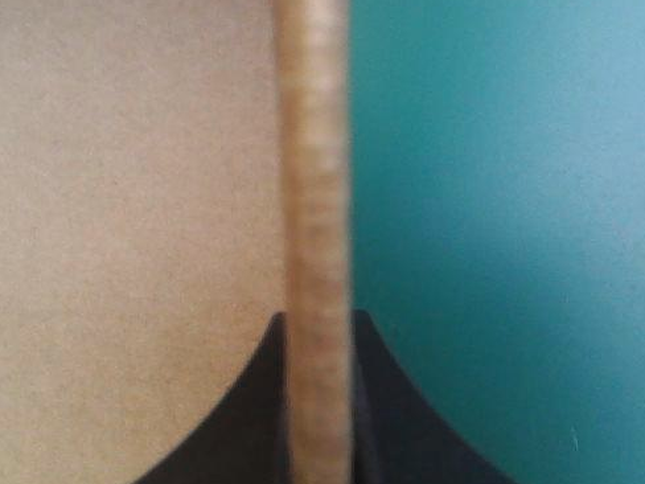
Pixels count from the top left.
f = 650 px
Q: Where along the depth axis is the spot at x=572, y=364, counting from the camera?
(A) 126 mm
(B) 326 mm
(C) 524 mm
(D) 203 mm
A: B
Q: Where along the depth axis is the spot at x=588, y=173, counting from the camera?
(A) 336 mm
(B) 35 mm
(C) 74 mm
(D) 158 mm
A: A
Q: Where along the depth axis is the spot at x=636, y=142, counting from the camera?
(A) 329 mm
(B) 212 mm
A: A
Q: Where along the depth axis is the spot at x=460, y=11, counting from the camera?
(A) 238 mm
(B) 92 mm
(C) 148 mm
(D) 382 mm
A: D
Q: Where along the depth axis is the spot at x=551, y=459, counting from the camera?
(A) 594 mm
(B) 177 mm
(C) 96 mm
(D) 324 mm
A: D
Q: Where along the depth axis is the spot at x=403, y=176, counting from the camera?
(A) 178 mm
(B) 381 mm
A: B
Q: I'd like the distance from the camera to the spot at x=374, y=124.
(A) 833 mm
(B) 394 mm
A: B
